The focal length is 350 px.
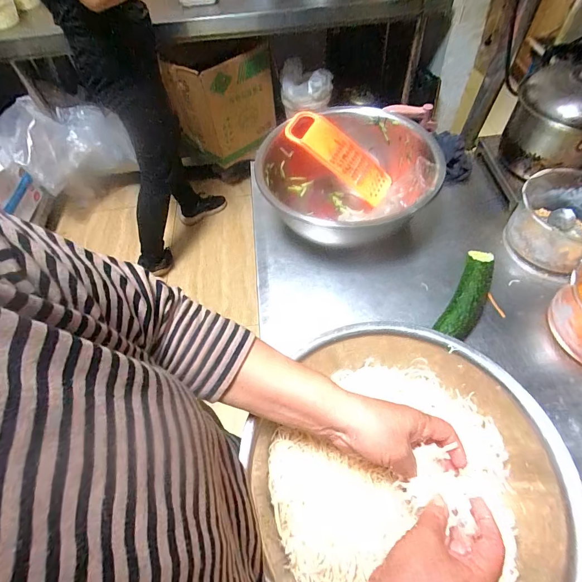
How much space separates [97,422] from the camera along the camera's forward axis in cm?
19.3

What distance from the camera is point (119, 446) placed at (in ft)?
0.652

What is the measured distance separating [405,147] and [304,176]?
215mm

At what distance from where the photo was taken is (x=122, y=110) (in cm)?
173.2

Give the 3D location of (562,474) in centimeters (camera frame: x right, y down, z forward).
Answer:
(27.2, 18.4, 35.4)

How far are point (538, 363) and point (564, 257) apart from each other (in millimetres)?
184

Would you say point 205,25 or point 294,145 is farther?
point 205,25

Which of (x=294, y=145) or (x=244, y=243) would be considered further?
(x=244, y=243)

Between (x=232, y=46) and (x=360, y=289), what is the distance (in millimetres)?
1430

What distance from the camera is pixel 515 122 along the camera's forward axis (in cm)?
70.2

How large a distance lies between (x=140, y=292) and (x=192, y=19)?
59.05 inches

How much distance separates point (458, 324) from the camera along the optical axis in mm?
527

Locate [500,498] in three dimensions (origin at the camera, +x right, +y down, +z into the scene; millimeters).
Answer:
(246, 243, 414)

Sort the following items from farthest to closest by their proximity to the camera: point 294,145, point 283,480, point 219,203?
point 219,203, point 294,145, point 283,480

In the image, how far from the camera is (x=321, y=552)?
0.377 m

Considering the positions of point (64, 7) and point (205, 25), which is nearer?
point (64, 7)

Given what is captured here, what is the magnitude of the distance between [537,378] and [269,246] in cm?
49.4

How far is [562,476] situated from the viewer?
35.3 cm

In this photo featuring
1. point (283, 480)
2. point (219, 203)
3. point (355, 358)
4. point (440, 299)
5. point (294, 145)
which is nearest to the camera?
point (283, 480)

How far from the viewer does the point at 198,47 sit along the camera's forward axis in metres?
1.553

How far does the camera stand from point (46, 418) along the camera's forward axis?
0.564 ft

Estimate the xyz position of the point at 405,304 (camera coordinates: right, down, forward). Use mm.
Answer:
(195, 23, 604)

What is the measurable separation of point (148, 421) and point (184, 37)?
173.9cm
